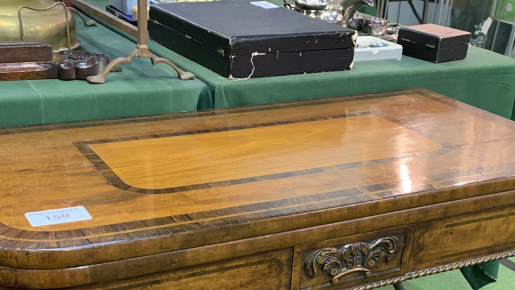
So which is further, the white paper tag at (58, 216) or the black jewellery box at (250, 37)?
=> the black jewellery box
